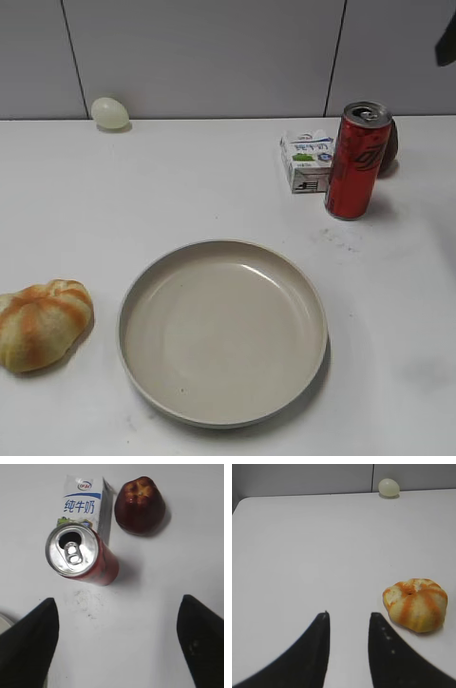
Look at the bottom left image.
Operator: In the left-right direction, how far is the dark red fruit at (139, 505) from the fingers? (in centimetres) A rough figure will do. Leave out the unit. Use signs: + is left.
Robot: -3
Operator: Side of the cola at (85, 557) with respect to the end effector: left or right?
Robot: left
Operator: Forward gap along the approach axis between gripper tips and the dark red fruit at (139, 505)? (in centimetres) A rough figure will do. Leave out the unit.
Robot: 19
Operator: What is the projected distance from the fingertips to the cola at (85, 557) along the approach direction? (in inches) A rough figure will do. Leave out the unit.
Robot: 4
